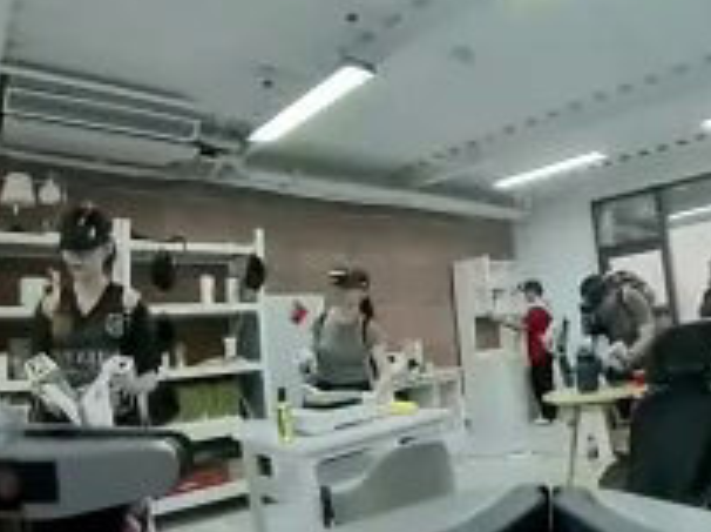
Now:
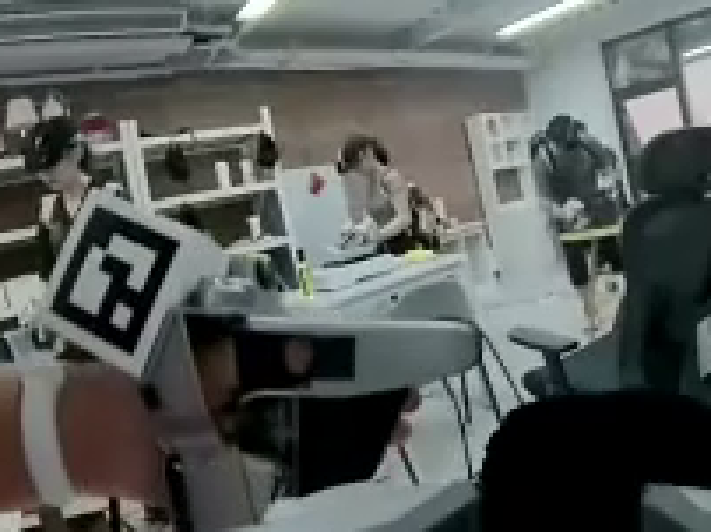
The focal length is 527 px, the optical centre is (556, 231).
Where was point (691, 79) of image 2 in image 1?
[675, 241]
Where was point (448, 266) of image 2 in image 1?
[432, 420]
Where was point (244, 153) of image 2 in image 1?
[231, 271]
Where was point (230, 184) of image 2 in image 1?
[212, 300]
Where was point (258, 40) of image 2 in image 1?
[264, 162]
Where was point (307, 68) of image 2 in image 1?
[307, 195]
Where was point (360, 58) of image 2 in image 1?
[359, 192]
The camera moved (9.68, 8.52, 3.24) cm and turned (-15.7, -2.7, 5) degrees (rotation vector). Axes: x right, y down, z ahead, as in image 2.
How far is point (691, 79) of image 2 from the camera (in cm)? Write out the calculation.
In image 1: (675, 241)
Lens distortion: small
Corrected for the turn = (675, 241) rotated by (15.7, 2.7, -5) degrees = (700, 81)
Disparity in x = 700 - 691 = 9 px, too small to triangulate
Depth ~ 477.9 cm
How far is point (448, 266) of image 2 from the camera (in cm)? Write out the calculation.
In image 1: (432, 420)
Lens distortion: too large to triangulate
Depth ~ 244.5 cm
